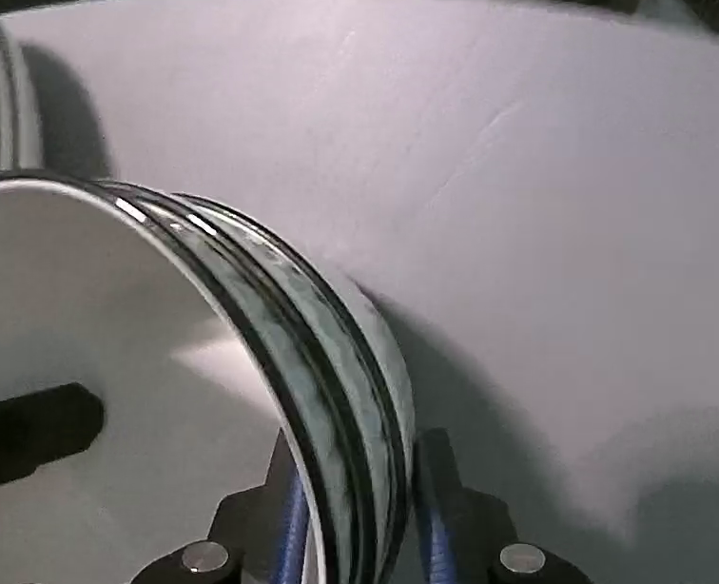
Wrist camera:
Q1. Which is closer: the spot at (657,387), the spot at (305,251)? Answer in JSON.
A1. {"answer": "spot at (657,387)"}

Q2. So how far away from us is the spot at (490,232) in this picture in inches? Answer in JSON.
A2. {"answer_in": 6.3}

Q3. whats closer to the camera the spot at (224,110) or the spot at (494,210)
Answer in JSON.
A3. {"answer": "spot at (494,210)"}

Q4. What is the distance between the camera and the spot at (486,322) in inches? Answer in JSON.
A4. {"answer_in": 6.3}

Q5. Find the depth of the spot at (616,219). I need it in inches. Answer in JSON.
A5. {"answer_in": 5.9}

